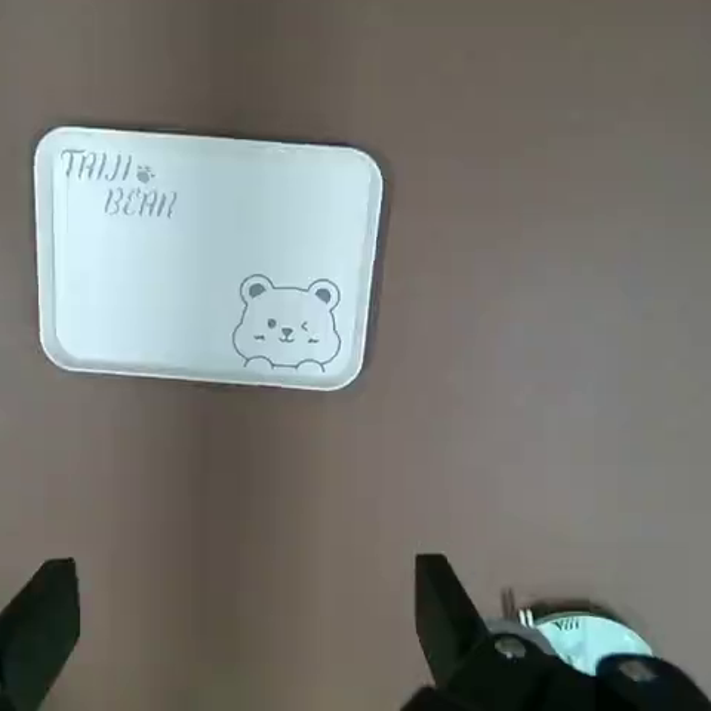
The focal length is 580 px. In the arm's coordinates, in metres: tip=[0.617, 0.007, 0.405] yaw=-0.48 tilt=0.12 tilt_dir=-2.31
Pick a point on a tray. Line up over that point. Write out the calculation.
Tray: at (203, 252)
Where the gripper would land: (289, 316)
Gap right in the image ≈ -0.079 m
Gap up in the image ≈ 0.060 m
Image right, in the arm's axes = (cos(yaw), sin(yaw)) = (cos(-0.48), sin(-0.48)) = (0.887, -0.462)
Image up, in the arm's axes = (-sin(yaw), cos(yaw)) = (0.462, 0.887)
Move = gap right × image right + gap up × image up = -0.079 × (0.887, -0.462) + 0.060 × (0.462, 0.887) = (-0.042, 0.090) m
Goal = tip + move = (0.617, 0.007) + (-0.042, 0.090) = (0.575, 0.097) m
Distance to move = √((-0.042)² + 0.090²) = 0.099 m
Lined up before moving (within 0.02 m)? 0.099 ≥ 0.02, so no
